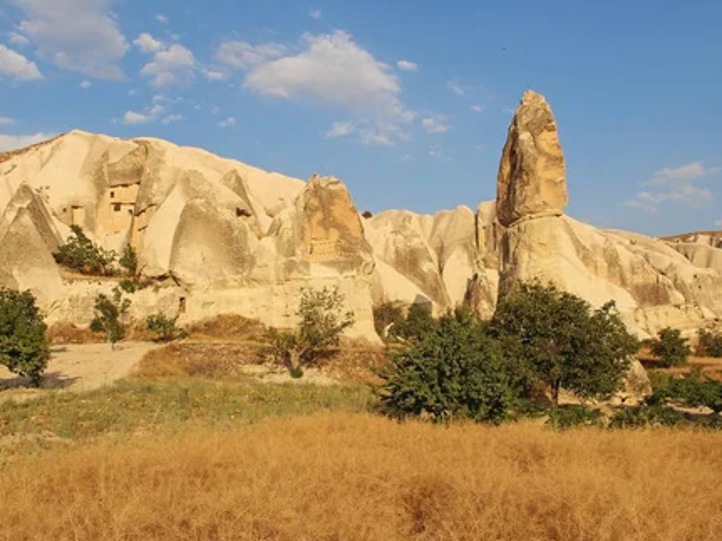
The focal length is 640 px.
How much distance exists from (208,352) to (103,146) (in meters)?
22.0

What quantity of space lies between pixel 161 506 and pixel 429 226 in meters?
51.4

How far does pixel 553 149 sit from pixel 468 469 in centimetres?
2323

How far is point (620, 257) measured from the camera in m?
37.2

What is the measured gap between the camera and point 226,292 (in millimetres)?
26092

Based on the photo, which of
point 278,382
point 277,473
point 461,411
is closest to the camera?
point 277,473

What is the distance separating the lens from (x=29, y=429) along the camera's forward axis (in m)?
9.50

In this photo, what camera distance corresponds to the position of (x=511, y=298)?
1623 centimetres

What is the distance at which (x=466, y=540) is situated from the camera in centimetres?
468

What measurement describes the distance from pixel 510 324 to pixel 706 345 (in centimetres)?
2060

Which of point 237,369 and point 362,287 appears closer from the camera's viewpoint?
point 237,369

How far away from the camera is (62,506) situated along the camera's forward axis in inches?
194

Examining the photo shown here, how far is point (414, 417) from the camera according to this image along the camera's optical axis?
33.0ft

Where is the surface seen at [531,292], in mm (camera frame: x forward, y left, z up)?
(16489, -4347, -558)

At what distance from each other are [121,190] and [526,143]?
21.1 m

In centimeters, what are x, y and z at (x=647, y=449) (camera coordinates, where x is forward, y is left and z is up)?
(716, -316, -198)

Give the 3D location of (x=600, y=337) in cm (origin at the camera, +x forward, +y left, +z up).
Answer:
(1506, -556, -156)

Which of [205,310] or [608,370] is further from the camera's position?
[205,310]

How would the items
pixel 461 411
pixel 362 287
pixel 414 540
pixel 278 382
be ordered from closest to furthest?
pixel 414 540
pixel 461 411
pixel 278 382
pixel 362 287

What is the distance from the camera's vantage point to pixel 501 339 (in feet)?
48.5

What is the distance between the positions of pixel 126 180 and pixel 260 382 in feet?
67.4

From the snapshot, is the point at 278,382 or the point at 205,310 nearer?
the point at 278,382

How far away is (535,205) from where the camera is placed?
26381 millimetres
